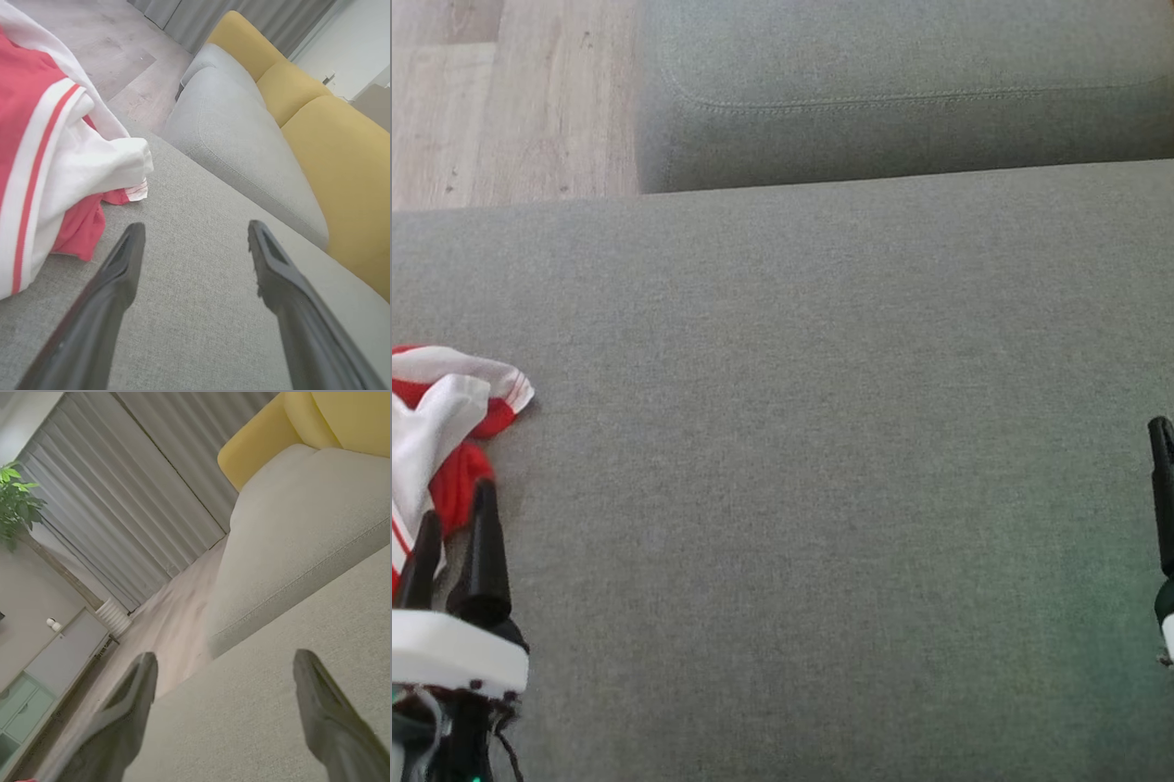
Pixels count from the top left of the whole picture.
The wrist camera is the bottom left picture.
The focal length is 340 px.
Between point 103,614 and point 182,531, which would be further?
point 182,531

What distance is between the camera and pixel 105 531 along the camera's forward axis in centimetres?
421.3

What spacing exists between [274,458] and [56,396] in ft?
8.00

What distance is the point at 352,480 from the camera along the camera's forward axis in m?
0.77

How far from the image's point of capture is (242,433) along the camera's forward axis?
2759 millimetres

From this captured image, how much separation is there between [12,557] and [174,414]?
2.15 meters

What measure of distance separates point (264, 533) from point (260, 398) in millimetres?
3054

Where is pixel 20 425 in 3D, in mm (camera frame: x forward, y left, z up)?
(3860, 1802, 1657)

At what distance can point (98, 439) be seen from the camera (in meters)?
3.85

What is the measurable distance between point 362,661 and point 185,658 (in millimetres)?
1530

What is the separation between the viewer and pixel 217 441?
3657 millimetres

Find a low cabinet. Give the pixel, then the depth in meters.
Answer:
(15,718), 2.169 meters

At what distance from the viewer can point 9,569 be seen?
3428 millimetres

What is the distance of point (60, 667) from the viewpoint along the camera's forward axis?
8.794 feet

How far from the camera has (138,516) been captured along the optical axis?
4072mm

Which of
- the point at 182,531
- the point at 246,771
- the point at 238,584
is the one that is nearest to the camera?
the point at 246,771

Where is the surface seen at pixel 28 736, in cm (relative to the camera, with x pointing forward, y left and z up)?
(215.0, 108.4, -96.7)

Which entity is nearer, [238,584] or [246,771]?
[246,771]
